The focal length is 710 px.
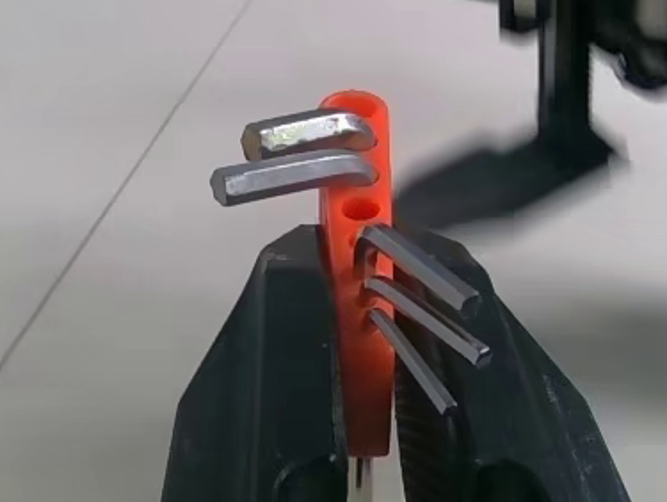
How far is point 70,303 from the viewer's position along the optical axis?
0.281 m

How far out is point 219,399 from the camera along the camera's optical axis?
66mm

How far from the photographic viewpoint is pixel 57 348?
0.265 m

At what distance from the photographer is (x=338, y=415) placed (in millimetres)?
63

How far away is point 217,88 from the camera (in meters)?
0.429

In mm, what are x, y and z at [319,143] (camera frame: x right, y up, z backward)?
(-2, 13, -86)

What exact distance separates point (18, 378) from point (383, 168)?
21.1cm

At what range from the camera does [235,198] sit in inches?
3.10

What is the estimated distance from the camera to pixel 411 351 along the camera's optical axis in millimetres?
73

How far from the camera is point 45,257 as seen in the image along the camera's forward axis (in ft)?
0.973

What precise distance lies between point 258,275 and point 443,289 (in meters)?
0.021

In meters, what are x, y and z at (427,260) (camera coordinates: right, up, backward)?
(0.010, -0.001, -0.077)

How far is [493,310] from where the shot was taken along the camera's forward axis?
0.075 m

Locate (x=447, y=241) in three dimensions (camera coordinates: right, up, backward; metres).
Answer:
(0.014, 0.001, -0.087)

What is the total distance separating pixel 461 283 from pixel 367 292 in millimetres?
13

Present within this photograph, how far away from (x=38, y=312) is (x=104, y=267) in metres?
0.035
